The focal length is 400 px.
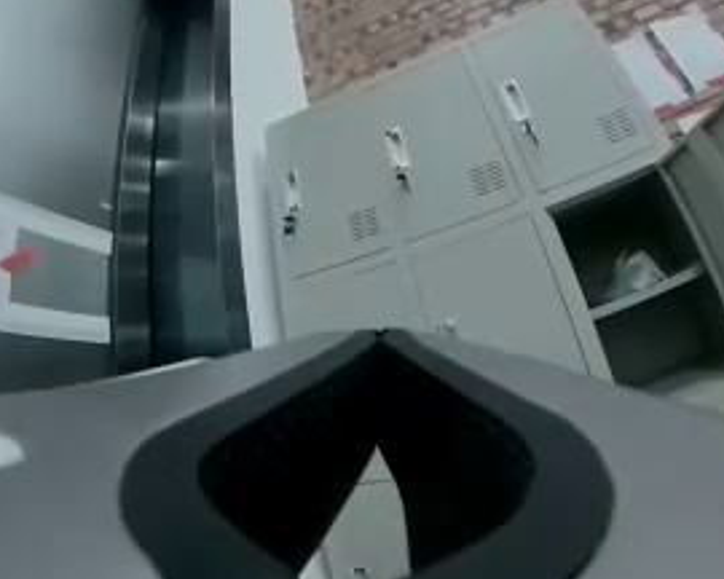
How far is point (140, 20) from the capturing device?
95.0 centimetres

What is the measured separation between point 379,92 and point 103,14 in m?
0.819

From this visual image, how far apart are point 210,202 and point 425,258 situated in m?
0.473

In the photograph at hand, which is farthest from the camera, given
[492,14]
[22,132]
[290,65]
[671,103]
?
[290,65]

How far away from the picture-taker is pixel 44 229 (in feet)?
2.309

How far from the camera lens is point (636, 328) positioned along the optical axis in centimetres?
90.5

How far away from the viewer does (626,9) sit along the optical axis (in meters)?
0.977

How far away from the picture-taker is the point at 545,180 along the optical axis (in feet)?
2.401

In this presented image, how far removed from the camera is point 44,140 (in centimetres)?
70.6

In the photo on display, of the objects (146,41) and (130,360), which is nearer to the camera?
(130,360)

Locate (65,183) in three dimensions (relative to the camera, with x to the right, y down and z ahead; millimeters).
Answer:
(-637, -179, 749)

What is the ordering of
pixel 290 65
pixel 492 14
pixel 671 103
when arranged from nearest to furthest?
pixel 671 103 < pixel 492 14 < pixel 290 65

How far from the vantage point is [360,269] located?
883 mm

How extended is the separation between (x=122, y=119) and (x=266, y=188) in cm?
42.1

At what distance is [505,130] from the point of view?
770 millimetres

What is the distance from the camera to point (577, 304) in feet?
2.292

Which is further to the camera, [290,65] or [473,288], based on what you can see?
[290,65]

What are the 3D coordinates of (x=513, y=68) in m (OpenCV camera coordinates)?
(0.343, -0.470, 0.765)

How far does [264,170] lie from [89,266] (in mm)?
507

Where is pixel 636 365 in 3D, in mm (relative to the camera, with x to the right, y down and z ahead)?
(643, 223, 904)

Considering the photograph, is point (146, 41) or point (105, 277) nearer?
point (105, 277)

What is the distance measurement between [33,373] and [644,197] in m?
1.295

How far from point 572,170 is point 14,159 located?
3.657 feet
